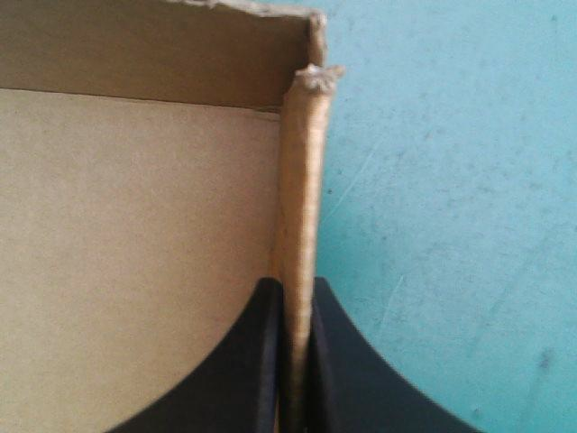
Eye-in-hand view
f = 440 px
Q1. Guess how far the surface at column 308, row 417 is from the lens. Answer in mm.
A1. I'd estimate 91 mm.

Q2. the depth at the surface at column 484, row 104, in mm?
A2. About 174 mm.

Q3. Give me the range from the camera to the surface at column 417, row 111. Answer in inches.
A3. Maybe 6.9 in.

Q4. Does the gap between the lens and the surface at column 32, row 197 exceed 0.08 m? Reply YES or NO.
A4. YES

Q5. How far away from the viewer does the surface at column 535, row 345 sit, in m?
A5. Roughly 0.183 m.

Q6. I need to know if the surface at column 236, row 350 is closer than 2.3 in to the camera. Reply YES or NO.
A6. NO

